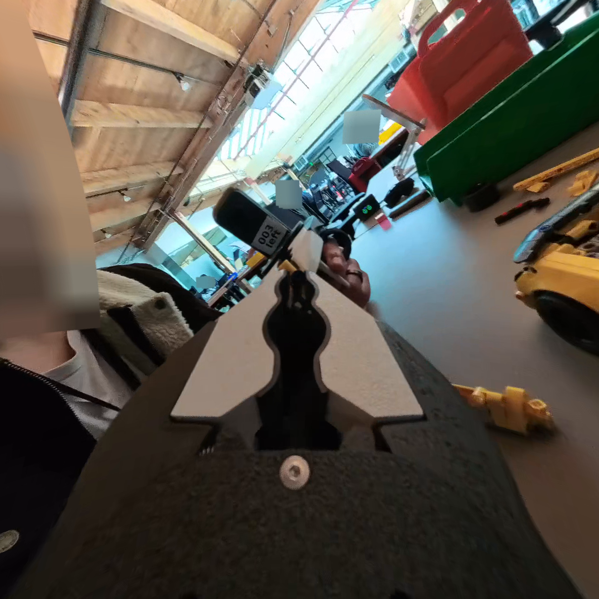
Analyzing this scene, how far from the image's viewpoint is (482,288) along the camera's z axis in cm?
26.0

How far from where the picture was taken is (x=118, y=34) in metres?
2.699

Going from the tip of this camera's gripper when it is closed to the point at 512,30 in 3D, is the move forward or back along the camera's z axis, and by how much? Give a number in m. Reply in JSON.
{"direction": "forward", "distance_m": 0.553}

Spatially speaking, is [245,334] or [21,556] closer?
[245,334]

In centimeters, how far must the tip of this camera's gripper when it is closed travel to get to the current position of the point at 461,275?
24.4

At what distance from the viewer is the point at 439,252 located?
37.5cm

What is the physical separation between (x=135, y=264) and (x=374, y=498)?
0.508 m

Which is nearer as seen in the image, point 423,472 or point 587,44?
point 423,472

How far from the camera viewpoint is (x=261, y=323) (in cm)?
9.5

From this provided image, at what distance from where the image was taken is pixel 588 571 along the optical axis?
0.102 m

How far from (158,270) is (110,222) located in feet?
18.418

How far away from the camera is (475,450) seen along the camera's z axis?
57 mm

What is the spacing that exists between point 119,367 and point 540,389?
41.3 cm

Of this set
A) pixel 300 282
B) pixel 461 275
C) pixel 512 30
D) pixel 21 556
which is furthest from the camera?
pixel 512 30

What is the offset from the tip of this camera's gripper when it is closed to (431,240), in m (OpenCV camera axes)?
(0.223, -0.084, 0.271)

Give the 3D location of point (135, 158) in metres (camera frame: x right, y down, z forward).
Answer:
(-2.931, -2.528, 4.501)

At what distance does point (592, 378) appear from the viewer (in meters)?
0.147

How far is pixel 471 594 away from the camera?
0.036 meters

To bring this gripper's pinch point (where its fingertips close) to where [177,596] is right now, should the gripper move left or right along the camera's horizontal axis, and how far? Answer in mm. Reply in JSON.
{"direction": "left", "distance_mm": 17}

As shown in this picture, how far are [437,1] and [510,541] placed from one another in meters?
7.226

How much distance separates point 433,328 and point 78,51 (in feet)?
11.222

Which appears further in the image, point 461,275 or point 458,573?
point 461,275

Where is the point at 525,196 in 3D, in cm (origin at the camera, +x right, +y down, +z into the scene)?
(29.8, -13.6, 33.2)

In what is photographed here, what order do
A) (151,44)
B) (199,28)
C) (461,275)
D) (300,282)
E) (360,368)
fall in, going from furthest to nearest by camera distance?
(199,28)
(151,44)
(461,275)
(300,282)
(360,368)

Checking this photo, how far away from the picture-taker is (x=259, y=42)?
161.46 inches

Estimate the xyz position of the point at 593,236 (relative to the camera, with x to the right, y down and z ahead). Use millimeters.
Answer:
(197, -43, 168)

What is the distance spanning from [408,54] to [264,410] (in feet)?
23.251
